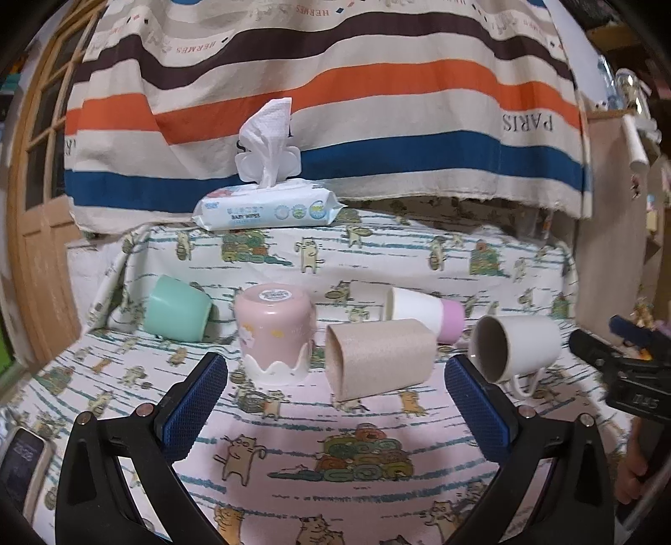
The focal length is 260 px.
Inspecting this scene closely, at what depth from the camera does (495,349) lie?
0.914ft

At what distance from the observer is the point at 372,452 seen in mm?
176

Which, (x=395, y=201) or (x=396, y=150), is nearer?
(x=396, y=150)

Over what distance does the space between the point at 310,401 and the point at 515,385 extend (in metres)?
0.226

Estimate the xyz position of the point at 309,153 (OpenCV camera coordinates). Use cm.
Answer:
(-4.2, -21.7, 40.4)

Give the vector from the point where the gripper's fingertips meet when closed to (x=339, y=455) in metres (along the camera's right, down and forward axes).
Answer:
(0.005, 0.106, 0.042)

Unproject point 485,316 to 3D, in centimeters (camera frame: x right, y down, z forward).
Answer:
(17.8, 4.3, 26.5)

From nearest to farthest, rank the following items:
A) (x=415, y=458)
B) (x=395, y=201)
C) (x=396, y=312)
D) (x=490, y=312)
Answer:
(x=415, y=458)
(x=396, y=312)
(x=490, y=312)
(x=395, y=201)

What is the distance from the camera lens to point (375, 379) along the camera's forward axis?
8.96 inches

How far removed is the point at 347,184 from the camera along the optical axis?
0.429m

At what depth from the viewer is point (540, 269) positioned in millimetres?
412

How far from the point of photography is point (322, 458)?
0.555ft

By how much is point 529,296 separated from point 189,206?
0.677 metres

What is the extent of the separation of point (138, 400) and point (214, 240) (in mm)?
249

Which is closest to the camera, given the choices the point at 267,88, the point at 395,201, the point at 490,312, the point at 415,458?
the point at 415,458

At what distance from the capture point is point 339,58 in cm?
31.6

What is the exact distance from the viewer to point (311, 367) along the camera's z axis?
292 millimetres

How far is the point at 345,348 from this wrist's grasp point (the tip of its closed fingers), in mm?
92

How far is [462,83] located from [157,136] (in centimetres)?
49.3

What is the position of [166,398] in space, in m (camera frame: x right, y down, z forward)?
(-0.059, 0.042, 0.069)

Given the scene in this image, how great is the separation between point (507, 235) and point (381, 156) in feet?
1.040

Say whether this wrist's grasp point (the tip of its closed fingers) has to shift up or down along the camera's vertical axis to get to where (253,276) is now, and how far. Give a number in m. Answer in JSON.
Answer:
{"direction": "up", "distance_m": 0.041}

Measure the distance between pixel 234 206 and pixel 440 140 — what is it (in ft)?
1.098

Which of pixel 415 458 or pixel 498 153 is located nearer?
pixel 415 458

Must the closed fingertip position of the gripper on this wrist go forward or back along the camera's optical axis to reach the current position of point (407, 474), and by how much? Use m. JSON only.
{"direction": "forward", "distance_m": 0.020}

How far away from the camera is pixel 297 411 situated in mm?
220

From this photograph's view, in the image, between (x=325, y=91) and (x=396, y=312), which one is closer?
(x=396, y=312)
